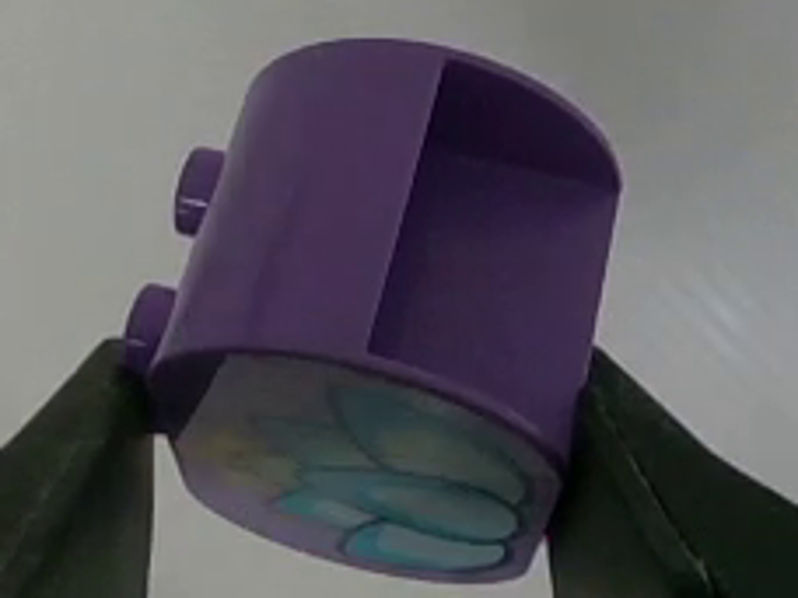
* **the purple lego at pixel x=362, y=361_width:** 37 mm
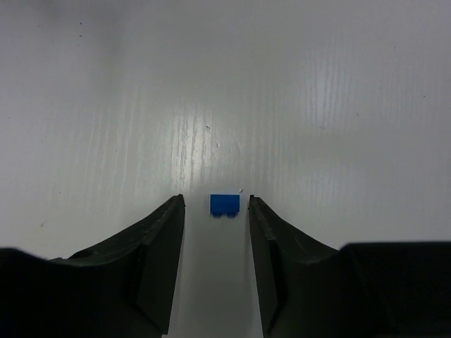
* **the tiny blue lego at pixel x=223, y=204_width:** 10 mm
